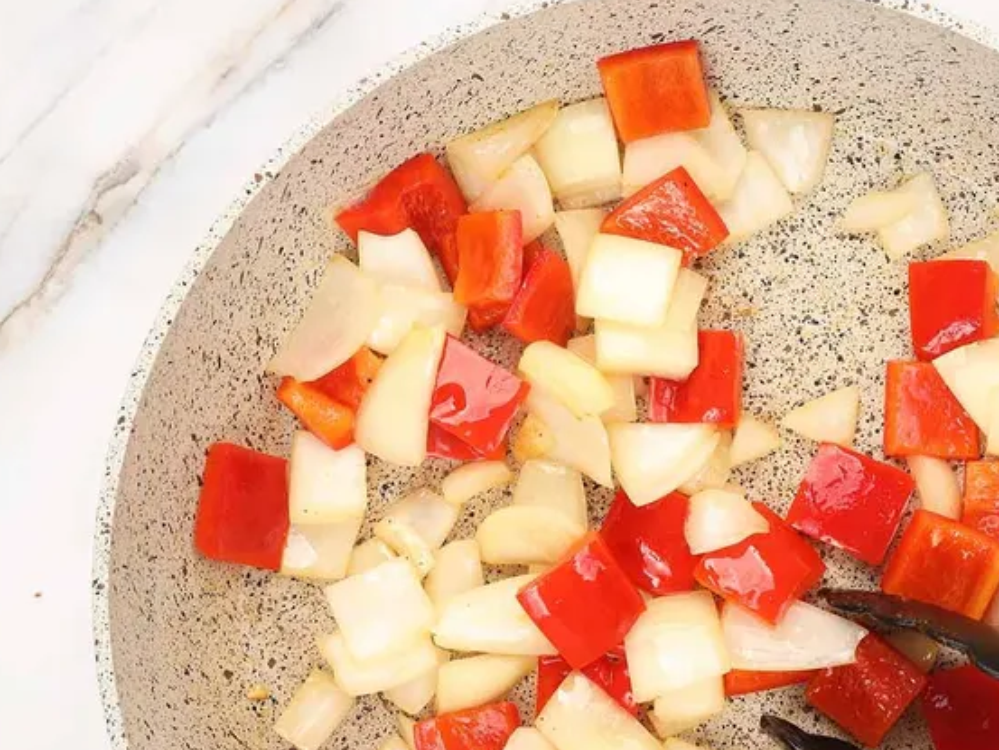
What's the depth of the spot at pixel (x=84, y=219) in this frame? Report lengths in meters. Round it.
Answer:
The scene depth at the spot at pixel (x=84, y=219) is 0.55 m.
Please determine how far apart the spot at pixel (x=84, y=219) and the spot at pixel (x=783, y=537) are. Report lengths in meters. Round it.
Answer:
Going straight from the spot at pixel (x=84, y=219) to the spot at pixel (x=783, y=537) covers 0.21 m.
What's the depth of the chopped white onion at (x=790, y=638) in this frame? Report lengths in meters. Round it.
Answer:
The camera's distance to the chopped white onion at (x=790, y=638) comes out to 0.50 m.
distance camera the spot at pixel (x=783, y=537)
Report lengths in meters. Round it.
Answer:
From where the picture was taken, the spot at pixel (x=783, y=537) is about 0.50 m away.
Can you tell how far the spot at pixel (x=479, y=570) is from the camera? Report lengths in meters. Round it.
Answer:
The scene depth at the spot at pixel (x=479, y=570) is 0.51 m.
